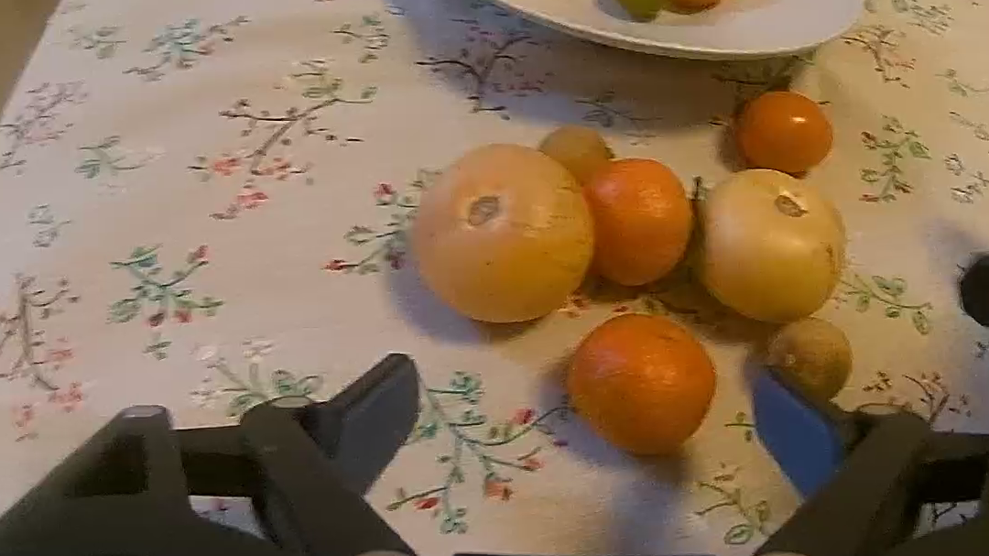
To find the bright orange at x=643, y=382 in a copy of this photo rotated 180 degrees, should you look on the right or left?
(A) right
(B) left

(B) left

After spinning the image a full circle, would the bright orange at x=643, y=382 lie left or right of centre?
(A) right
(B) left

(A) right

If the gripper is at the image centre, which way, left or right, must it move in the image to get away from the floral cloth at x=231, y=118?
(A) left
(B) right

(B) right

